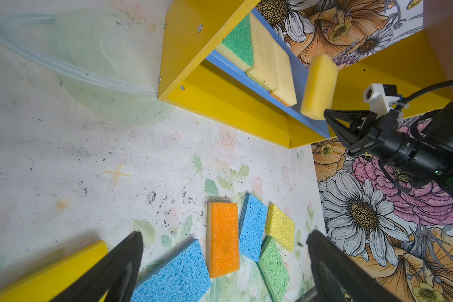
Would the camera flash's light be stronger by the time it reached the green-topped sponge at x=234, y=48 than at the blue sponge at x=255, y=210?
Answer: yes
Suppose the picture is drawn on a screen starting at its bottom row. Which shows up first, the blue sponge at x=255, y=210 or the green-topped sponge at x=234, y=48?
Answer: the blue sponge
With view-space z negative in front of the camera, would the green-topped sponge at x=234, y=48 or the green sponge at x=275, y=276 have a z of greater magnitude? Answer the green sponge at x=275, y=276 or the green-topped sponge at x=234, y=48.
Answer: the green sponge
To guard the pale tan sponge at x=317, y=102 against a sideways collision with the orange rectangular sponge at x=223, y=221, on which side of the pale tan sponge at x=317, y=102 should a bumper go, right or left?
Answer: left
